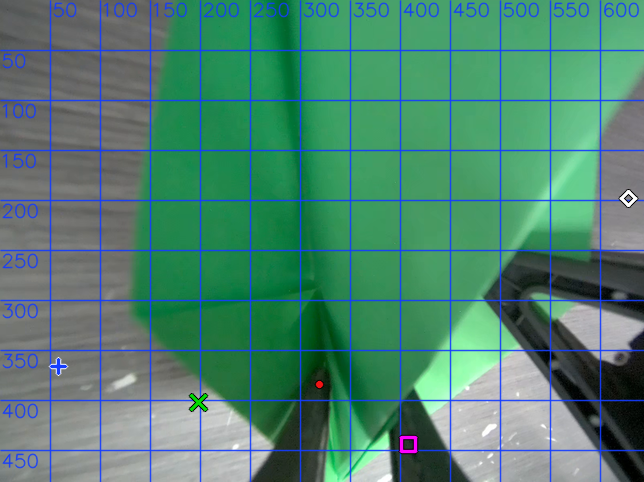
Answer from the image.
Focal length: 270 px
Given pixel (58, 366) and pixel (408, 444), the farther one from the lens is pixel (58, 366).
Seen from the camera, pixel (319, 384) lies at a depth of 8.4 cm.
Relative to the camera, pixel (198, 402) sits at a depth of 9.9 cm.
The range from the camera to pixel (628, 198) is 12.6 cm.
